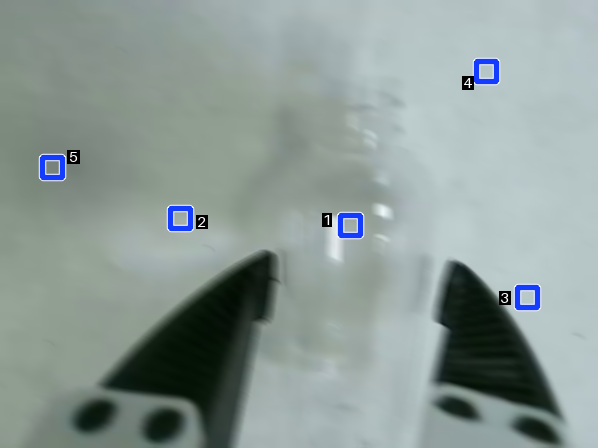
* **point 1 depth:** 14.4 cm.
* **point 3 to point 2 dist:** 13.1 cm.
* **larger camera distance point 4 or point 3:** Point 3.
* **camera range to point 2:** 14.7 cm.
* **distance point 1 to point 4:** 6.5 cm.
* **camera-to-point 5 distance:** 14.0 cm.
